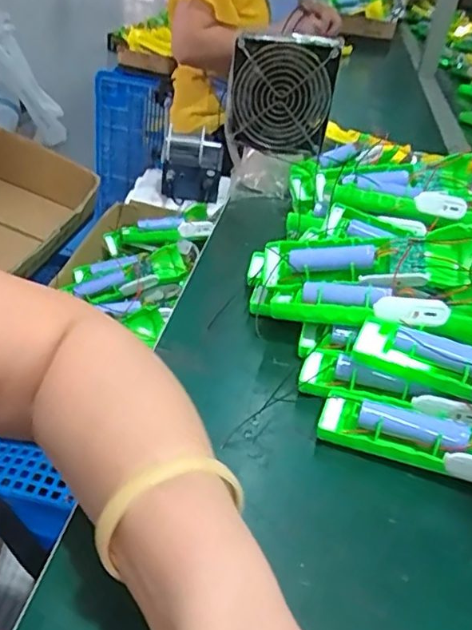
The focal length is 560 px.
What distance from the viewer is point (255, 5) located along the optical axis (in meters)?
1.517

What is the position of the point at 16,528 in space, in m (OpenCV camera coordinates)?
(-0.206, 0.201, 0.502)

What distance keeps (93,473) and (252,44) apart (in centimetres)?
59.9

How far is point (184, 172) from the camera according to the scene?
3.746ft

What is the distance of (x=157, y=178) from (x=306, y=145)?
59.0 cm

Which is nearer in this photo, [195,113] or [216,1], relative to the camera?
[216,1]

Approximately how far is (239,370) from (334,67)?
0.421 metres

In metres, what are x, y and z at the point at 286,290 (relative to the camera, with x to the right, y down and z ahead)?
(0.042, -0.020, 0.485)

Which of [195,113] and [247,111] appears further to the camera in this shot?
[195,113]

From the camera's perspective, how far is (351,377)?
41.8 centimetres

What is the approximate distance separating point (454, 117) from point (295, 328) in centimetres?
95.1

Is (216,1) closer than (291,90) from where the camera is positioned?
No

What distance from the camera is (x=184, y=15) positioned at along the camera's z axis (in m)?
1.474

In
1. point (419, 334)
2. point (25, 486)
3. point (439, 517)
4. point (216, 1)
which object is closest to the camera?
point (439, 517)

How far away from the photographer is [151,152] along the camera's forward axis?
2.267 metres

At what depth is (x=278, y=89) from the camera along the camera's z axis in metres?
0.702

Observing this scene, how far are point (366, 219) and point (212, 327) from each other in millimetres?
181

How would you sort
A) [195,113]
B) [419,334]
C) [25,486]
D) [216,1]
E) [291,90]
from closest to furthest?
1. [419,334]
2. [25,486]
3. [291,90]
4. [216,1]
5. [195,113]

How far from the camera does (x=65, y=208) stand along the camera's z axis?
855mm

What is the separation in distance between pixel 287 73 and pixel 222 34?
868 millimetres

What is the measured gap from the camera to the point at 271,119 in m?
0.723

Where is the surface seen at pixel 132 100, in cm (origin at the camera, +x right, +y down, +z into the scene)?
(-40.2, -82.5, 219.4)

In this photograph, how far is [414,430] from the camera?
370 mm
